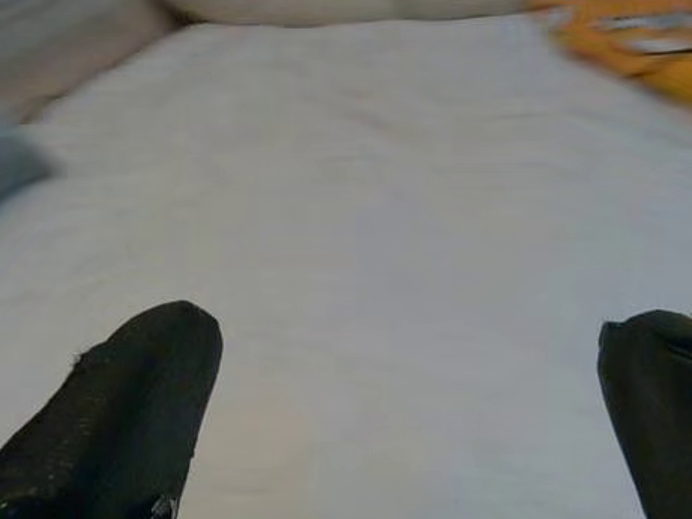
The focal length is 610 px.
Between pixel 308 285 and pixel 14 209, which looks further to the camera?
pixel 14 209

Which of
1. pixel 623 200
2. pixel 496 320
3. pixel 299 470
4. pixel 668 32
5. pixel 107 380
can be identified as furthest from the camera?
pixel 668 32

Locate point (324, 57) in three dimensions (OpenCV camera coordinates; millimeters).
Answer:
(-32, -309, 959)

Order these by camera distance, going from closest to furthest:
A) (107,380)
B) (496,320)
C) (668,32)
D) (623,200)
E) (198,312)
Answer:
(107,380), (198,312), (496,320), (623,200), (668,32)

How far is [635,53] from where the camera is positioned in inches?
31.97

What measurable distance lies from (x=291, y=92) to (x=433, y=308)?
1.701 ft

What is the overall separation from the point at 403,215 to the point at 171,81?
0.530 meters

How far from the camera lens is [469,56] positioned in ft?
3.029

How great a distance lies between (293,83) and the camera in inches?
34.51

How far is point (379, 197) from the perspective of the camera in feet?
1.854

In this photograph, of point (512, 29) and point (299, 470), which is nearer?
point (299, 470)

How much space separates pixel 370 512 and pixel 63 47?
0.868m

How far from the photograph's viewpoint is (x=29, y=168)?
610 millimetres

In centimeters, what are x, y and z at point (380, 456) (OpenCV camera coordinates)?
(1.8, 10.4, 31.7)

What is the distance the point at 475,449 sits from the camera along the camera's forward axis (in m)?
0.316

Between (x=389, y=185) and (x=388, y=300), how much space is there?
0.611ft

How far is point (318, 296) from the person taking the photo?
43.8 centimetres

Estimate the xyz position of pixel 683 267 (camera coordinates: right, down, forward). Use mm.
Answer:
(248, 6, 443)

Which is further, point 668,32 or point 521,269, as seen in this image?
point 668,32

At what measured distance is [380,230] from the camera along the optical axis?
0.514 metres

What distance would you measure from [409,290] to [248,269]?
126 mm

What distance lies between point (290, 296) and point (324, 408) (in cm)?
11.5

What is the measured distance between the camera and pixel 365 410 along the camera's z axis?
344 mm
